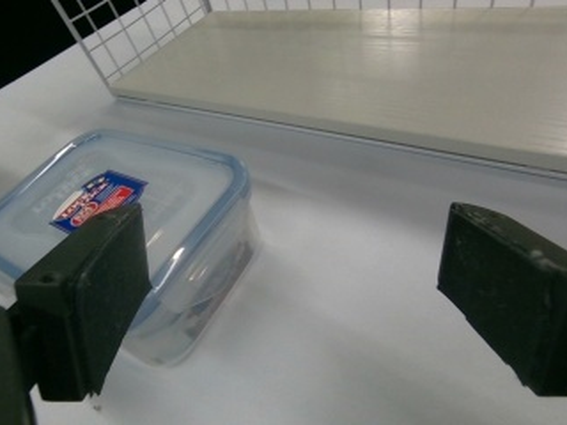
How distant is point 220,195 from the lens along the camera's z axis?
0.496 feet

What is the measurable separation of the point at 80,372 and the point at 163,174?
115mm

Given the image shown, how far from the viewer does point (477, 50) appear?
0.828ft

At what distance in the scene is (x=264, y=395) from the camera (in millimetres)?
148

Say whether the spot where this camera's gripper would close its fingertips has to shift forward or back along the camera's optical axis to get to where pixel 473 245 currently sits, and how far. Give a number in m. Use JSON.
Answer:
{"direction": "back", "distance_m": 0.027}

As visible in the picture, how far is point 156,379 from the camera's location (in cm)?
16.2

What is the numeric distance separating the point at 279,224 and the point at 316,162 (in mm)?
51

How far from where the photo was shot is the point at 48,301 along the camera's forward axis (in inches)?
2.40

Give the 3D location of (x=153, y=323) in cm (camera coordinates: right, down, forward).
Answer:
(-4.5, 3.8, 13.1)

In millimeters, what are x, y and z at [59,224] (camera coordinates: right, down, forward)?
(-98, 5, 164)

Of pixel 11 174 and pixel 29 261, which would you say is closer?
pixel 29 261

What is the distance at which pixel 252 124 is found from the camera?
28.0 centimetres

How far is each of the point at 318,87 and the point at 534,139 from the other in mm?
136

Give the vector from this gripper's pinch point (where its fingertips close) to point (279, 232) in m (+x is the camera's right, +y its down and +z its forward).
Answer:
(-0.008, 0.004, 0.090)

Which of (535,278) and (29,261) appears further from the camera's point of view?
(29,261)

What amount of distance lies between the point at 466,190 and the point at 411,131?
0.045 m

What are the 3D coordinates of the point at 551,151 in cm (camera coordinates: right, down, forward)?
(12.4, -2.8, 18.1)

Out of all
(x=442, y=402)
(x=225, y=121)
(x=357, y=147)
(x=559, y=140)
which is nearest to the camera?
(x=442, y=402)

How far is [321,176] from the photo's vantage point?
0.735 feet

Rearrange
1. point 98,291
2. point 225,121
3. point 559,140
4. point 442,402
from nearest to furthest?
point 98,291
point 442,402
point 559,140
point 225,121

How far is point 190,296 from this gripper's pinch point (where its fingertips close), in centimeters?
5.3

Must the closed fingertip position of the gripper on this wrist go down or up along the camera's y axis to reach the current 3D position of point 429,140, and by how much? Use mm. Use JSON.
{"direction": "up", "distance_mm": 45}

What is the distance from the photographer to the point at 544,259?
0.070 metres

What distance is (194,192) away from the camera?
15.6 cm

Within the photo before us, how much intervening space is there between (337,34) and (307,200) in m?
0.181

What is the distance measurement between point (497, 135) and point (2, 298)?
0.287 meters

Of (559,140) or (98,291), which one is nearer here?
(98,291)
